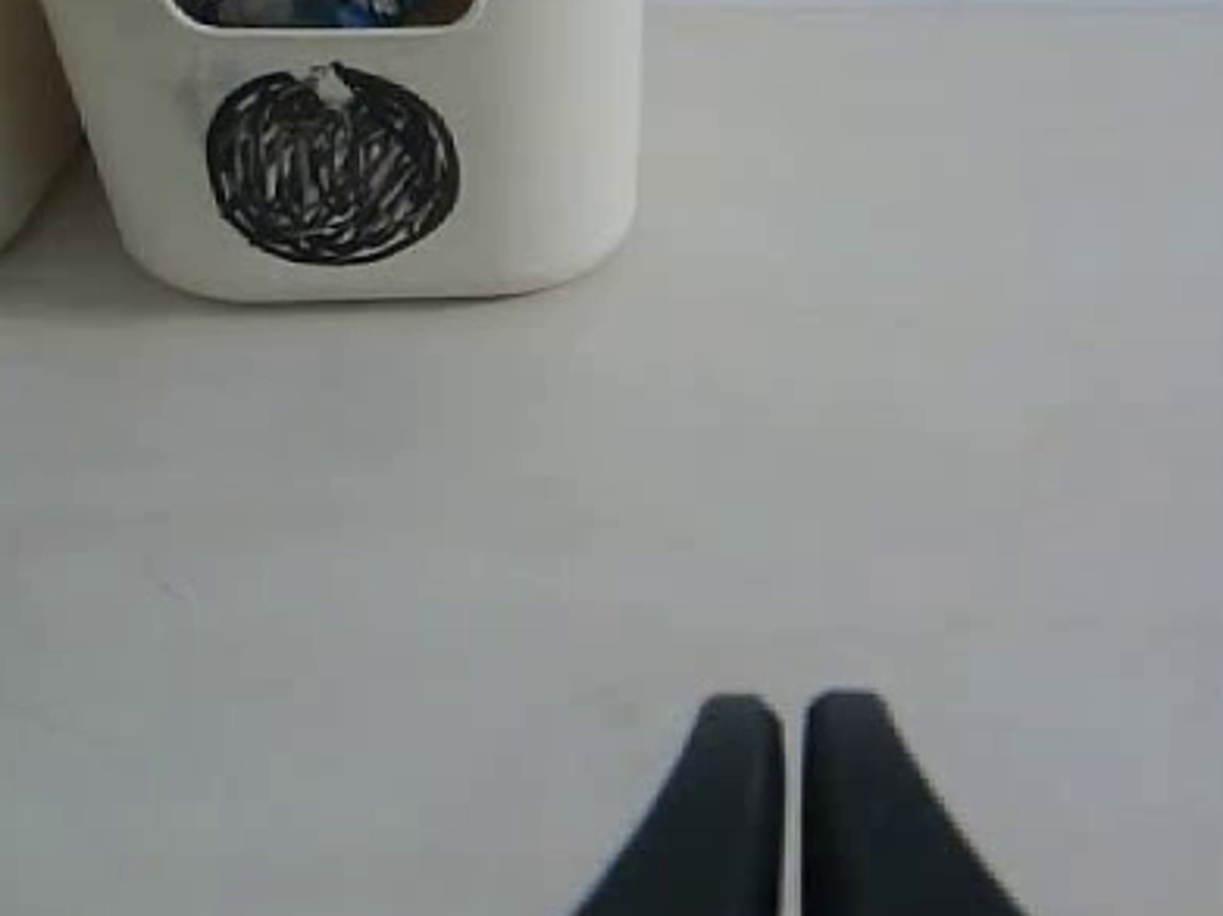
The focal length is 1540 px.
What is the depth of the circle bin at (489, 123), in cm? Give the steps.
Real size: about 15.6 cm
Edge pixels: (48, 3), (642, 3)
Size in pixels = 642 - 48 = 594 px
Depth = focal length * real size / size in pixels = 1540 * 15.6 / 594 = 40.4 cm
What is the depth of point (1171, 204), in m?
0.536
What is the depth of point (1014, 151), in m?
0.564
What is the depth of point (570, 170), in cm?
45.5
